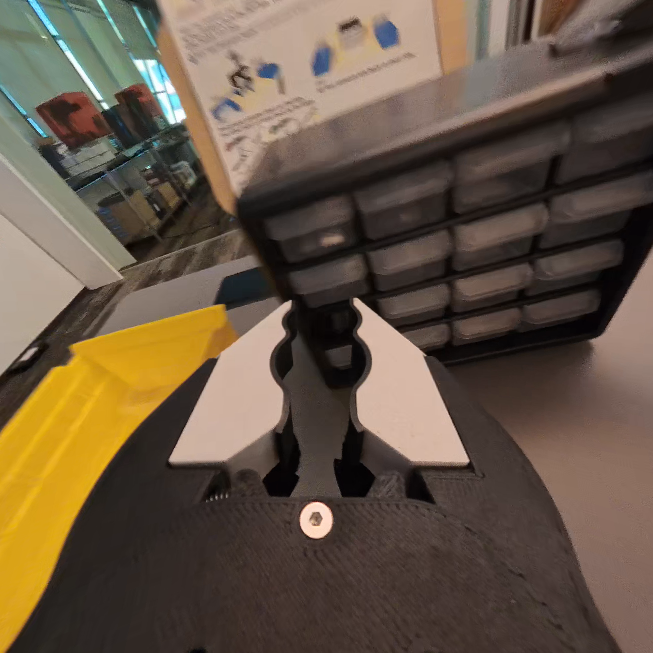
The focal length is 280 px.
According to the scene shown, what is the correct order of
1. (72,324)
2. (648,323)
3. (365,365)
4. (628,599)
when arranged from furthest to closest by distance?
(72,324), (648,323), (628,599), (365,365)

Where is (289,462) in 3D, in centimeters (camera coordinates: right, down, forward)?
(-3.5, 13.0, 26.4)

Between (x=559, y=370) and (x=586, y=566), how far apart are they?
0.475ft

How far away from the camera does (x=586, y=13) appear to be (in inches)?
6.32

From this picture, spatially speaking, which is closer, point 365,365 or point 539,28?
point 365,365

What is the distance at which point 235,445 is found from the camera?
0.07 m

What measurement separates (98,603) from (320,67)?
1.452 ft

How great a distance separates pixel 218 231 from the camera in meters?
2.99

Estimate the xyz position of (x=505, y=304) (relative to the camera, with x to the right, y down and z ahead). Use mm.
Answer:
(155, -19, 240)

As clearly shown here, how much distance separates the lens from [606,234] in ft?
0.65

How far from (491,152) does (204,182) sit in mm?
5695

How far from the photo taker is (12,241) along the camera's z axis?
94.14 inches

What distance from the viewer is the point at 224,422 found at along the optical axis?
0.238 feet

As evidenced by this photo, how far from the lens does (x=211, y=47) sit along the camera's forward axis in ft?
1.04

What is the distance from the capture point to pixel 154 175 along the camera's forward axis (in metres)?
3.75

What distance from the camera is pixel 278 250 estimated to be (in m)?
0.20

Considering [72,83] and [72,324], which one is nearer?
[72,324]

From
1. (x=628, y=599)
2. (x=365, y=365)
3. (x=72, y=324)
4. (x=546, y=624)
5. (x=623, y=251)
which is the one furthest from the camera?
(x=72, y=324)

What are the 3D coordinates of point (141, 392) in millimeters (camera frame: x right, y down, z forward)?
(-263, 94, 395)

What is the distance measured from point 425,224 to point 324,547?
0.19 metres

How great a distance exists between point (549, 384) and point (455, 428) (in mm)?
244

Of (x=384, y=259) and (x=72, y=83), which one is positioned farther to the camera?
(x=72, y=83)

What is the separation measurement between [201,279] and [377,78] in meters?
0.47
